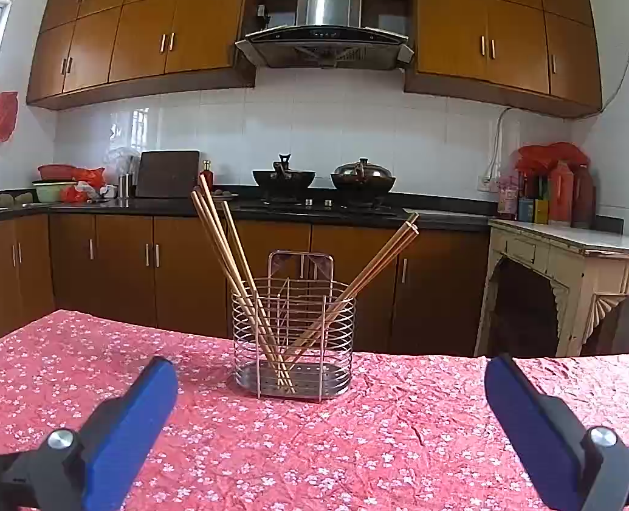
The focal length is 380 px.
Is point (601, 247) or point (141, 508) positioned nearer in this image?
point (141, 508)

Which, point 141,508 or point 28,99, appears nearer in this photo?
point 141,508

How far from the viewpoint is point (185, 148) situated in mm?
2127

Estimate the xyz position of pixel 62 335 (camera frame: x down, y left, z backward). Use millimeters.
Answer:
(131, 419, -508)

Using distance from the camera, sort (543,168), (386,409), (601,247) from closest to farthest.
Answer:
1. (386,409)
2. (601,247)
3. (543,168)

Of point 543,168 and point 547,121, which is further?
point 547,121

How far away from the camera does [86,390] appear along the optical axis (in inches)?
14.88

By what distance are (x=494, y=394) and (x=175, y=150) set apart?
2.334m

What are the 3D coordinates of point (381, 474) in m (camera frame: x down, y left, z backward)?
(0.201, -0.059, -0.296)

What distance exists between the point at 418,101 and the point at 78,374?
80.93 inches

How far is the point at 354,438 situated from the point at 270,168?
188.9 centimetres

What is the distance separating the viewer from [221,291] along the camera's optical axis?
5.413 feet

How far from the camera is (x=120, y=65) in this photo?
1719 mm

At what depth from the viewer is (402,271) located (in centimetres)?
155.0

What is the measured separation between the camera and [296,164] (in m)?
2.070

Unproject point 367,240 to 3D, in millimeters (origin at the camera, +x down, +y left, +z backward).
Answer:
(-61, -219, -1543)

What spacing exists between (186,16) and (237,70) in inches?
18.03

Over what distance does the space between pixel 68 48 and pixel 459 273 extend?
8.578 ft

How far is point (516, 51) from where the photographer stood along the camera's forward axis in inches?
58.65

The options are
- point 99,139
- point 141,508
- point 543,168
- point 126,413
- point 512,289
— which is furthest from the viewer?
point 99,139

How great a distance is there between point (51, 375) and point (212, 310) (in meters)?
1.289

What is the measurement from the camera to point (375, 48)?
1.613 meters

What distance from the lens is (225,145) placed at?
209.5cm
